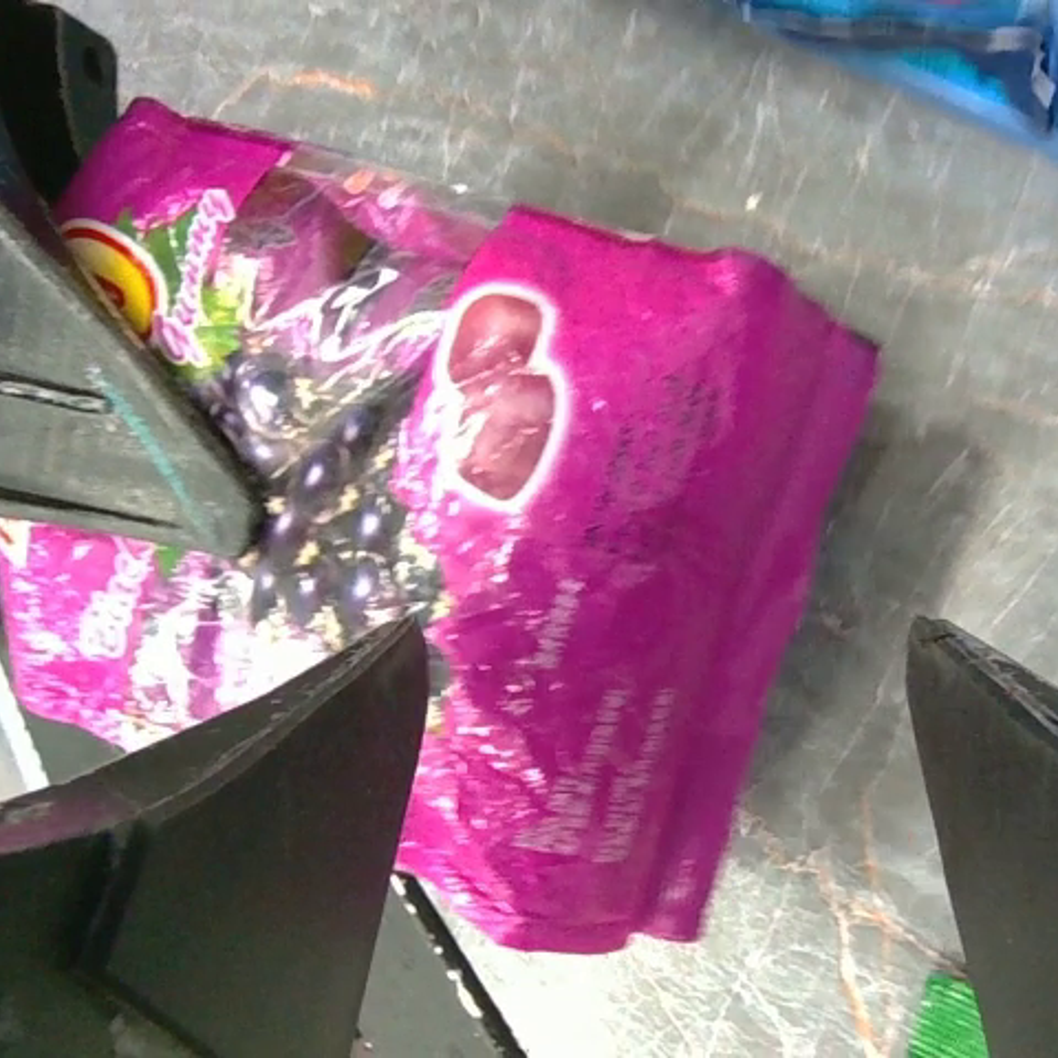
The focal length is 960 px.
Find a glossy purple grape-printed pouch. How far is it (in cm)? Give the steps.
Pixel: (635, 417)
Edges: (476, 923), (686, 252)
Size in the image = sqrt((686 - 476)**2 + (923 - 252)**2) = 703 px
Actual size ~ 12.7 cm
Depth = focal length * actual size / size in the image = 960 * 12.7 / 703 = 17.3 cm
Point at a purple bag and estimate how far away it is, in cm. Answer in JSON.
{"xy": [545, 441], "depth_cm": 15.9}
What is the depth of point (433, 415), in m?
0.164
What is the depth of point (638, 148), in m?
0.290
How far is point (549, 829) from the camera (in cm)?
16.9
